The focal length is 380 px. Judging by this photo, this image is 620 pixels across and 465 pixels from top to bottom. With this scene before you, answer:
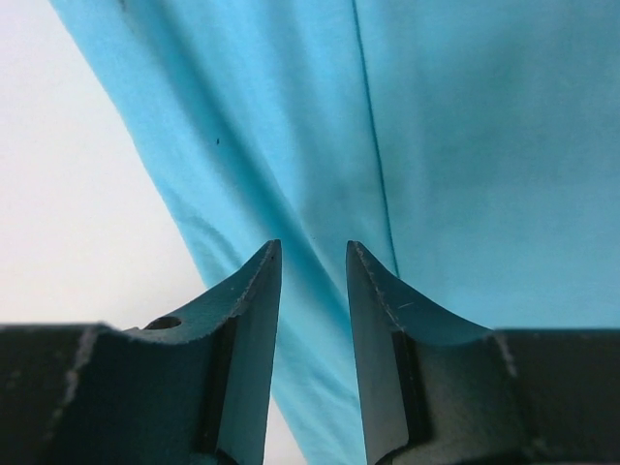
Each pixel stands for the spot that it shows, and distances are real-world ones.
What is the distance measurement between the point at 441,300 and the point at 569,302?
0.057m

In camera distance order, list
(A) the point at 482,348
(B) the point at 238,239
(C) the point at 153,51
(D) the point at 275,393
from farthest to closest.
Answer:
(D) the point at 275,393 > (B) the point at 238,239 > (C) the point at 153,51 > (A) the point at 482,348

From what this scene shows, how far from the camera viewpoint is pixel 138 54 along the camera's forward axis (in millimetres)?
141

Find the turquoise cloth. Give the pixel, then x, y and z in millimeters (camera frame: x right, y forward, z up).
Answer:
(455, 126), at (55, 147, 42)

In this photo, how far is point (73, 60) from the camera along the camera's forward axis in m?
0.158

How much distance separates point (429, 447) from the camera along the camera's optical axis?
53mm

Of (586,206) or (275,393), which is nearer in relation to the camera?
(586,206)

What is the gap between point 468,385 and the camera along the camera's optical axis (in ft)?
0.132

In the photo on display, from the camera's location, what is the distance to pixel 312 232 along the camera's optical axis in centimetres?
17.5

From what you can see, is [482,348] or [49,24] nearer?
[482,348]

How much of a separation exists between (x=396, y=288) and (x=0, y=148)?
0.648 ft

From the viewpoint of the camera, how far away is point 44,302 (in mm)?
216

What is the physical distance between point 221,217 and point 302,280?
4.9 cm

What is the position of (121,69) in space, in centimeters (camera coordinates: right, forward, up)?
(-7.3, 14.2, 6.3)

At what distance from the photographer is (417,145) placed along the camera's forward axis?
15.1 centimetres

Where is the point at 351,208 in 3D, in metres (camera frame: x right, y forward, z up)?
(0.016, 0.170, 0.012)

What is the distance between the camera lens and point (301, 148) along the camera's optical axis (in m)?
0.157

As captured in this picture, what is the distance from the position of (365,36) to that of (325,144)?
0.139 feet
